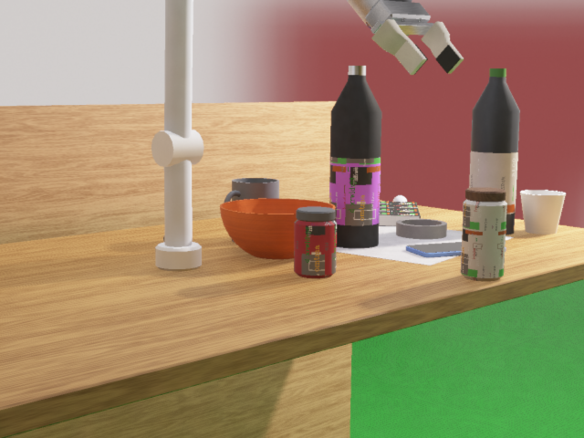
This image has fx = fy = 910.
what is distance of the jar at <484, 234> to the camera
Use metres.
around 1.31 m
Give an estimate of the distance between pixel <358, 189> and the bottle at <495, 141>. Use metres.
around 0.31 m
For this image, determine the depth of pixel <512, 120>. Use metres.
around 1.69 m
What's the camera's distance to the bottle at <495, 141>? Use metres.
around 1.69 m
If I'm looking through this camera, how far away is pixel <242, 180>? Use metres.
around 1.65 m
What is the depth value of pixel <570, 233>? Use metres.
around 1.76 m
